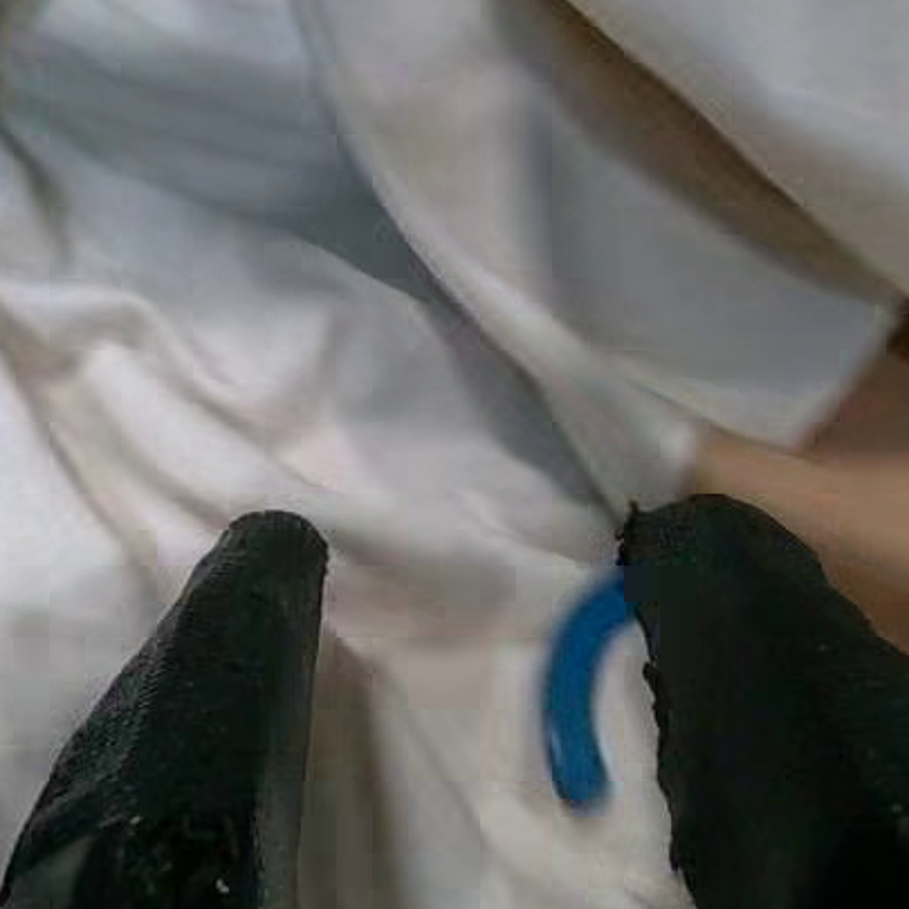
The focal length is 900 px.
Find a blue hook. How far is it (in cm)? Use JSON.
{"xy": [580, 696], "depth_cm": 10.2}
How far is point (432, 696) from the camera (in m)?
0.104
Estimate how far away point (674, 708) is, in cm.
8.8
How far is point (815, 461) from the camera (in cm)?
10.3
